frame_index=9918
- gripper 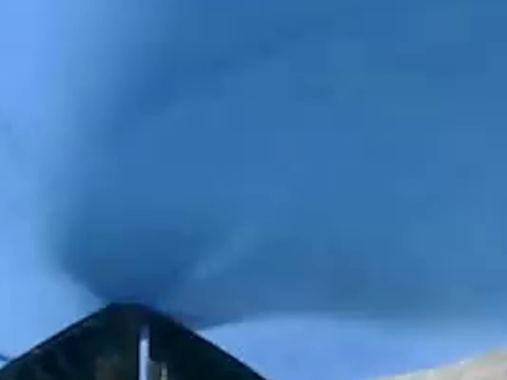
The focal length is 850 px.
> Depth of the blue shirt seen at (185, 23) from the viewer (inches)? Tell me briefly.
About 5 inches.
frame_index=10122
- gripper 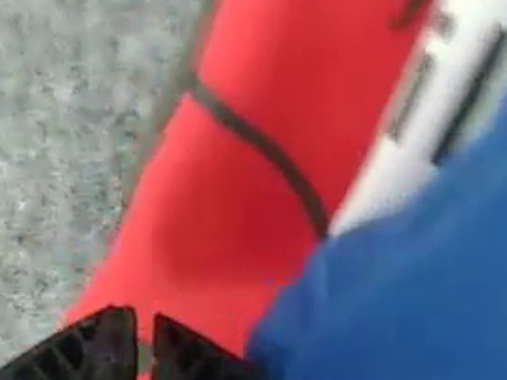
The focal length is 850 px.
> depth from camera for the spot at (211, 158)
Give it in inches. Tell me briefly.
It's 5 inches away.
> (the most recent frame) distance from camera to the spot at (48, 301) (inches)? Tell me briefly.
That's 8 inches.
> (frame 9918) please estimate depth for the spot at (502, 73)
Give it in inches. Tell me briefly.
Around 5 inches.
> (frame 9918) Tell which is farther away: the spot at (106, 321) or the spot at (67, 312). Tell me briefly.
I'd go with the spot at (67, 312).
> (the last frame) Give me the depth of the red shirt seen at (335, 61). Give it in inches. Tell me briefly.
It's about 4 inches away.
